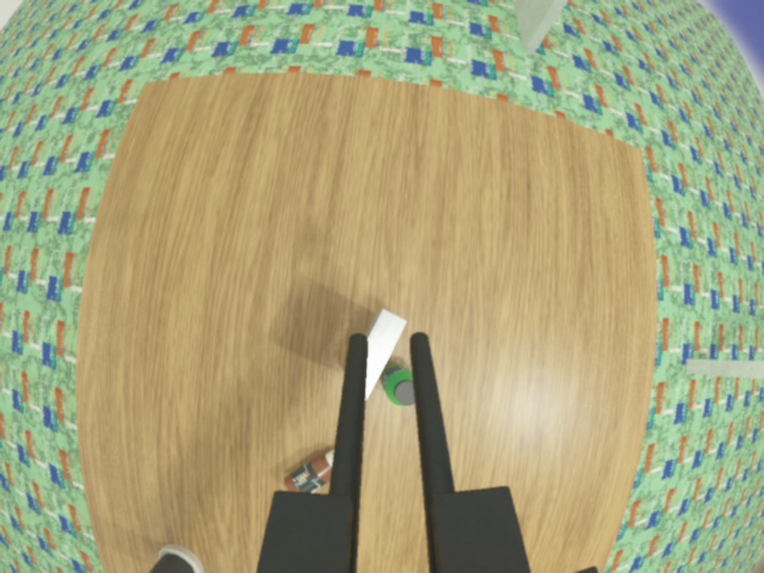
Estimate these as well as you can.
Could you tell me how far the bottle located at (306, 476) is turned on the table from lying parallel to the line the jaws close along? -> 36 deg.
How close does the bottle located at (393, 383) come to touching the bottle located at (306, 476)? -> 0.12 m.
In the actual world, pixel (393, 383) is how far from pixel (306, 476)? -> 0.19 m.
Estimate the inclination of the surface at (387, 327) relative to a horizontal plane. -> 0 deg.
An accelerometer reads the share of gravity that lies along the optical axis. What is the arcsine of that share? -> 82 deg.
